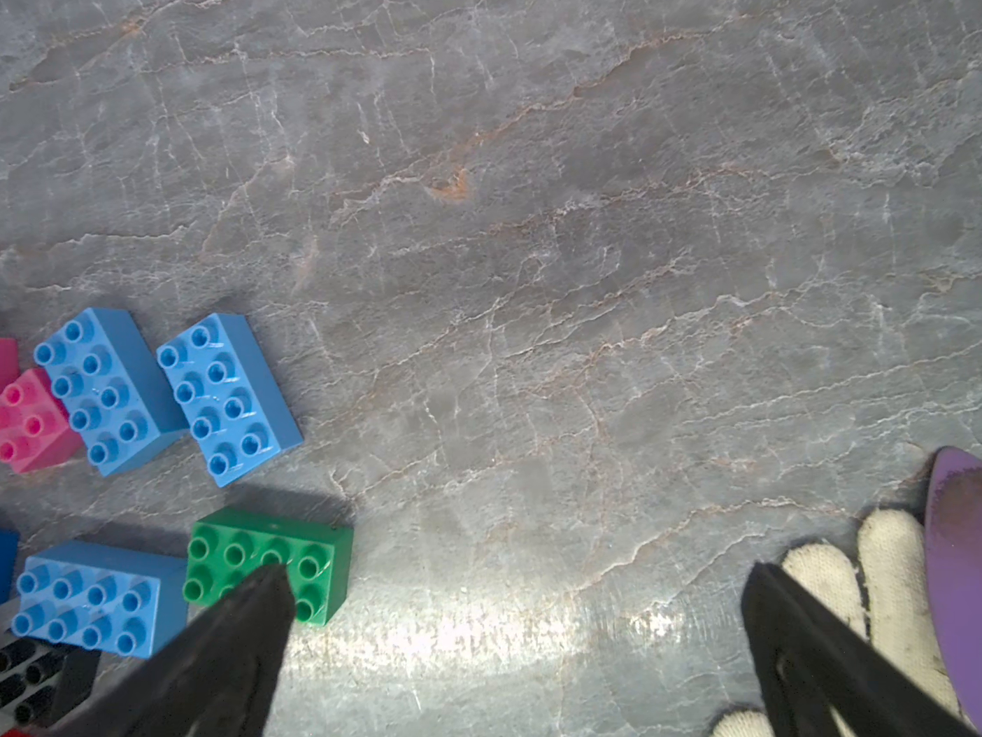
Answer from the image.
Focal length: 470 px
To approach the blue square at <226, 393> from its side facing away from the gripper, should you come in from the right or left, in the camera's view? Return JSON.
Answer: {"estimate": "left"}
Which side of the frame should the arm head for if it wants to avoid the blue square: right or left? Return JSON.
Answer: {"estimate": "right"}
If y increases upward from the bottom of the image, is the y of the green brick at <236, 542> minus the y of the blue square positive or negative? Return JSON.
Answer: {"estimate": "negative"}
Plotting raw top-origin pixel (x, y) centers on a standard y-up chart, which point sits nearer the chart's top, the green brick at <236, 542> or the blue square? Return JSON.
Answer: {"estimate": "the green brick"}
